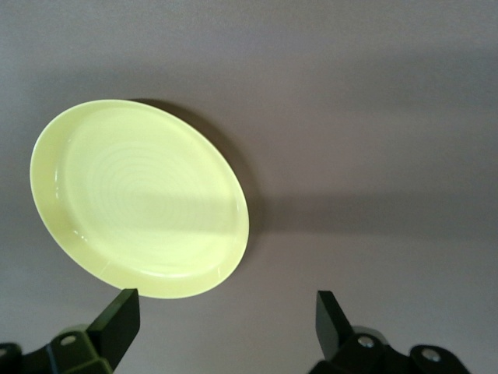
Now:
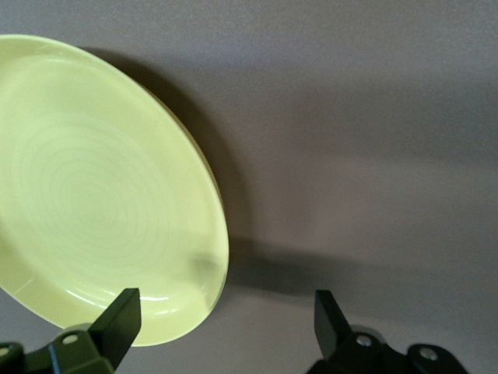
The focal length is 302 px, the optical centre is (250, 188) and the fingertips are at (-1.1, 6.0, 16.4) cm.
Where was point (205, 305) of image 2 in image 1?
[234, 258]
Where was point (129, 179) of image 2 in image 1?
[172, 179]
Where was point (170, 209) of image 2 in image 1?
[203, 194]
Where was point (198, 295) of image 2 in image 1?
[228, 253]
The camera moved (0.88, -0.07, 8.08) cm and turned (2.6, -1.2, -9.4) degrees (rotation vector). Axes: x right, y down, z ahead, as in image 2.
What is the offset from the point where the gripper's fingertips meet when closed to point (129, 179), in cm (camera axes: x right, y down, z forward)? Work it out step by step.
In image 1: (172, 179)
Lens distortion: small
Corrected for the turn = (172, 179) rotated by (-2.6, 1.2, 9.4) degrees = (180, 181)
Disparity in x = 180 − 129 = 51 px
Pixels from centre = 180 − 250 = -70 px
Depth = (focal length × move right − pixels from centre × move ahead) / disparity = (302 × 0.88 − (-70) × 8.08) / 51 = (265.76 − (-565.6)) / 51 = 831.36 / 51 = 16.3 cm
Right of the camera = (x − centre x) × depth / focal length = (129 − 250) × 16.3 / 302 = -6.5 cm
Down from the camera = (y − centre y) × depth / focal length = (179 − 188) × 16.3 / 302 = -0.5 cm
From the fingertips = (right, down, depth) − fingertips = (-6.5, -0.5, 16.3) − (-1.1, 6.0, 16.4) = (-5.4, -6.5, -0.1) cm
Between the fingers? no
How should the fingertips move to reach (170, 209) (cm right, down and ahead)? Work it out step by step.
In image 1: (203, 194)
Lens distortion: small
Corrected for the turn = (203, 194) rotated by (-2.6, 1.2, 9.4) degrees = (208, 200)
Disparity in x = 208 − 170 = 38 px
Pixels from centre = 208 − 250 = -42 px
Depth = (focal length × move right − pixels from centre × move ahead) / disparity = (302 × 0.88 − (-42) × 8.08) / 38 = (265.76 − (-339.36)) / 38 = 605.12 / 38 = 15.9 cm
Right of the camera = (x − centre x) × depth / focal length = (170 − 250) × 15.9 / 302 = -4.2 cm
Down from the camera = (y − centre y) × depth / focal length = (209 − 188) × 15.9 / 302 = 1.1 cm
From the fingertips = (right, down, depth) − fingertips = (-4.2, 1.1, 15.9) − (-1.1, 6.0, 16.4) = (-3.1, -4.9, -0.5) cm
Between the fingers? no
